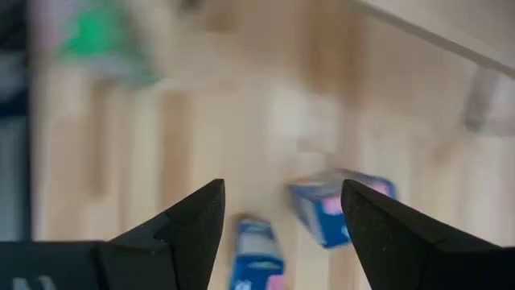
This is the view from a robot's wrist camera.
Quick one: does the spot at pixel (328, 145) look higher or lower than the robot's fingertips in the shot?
higher

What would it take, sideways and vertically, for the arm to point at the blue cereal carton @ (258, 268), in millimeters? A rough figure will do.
left by 11 millimetres, then down by 111 millimetres

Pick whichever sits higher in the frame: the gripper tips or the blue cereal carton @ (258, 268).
the gripper tips

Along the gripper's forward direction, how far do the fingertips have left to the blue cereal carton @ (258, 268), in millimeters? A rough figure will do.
approximately 67 millimetres

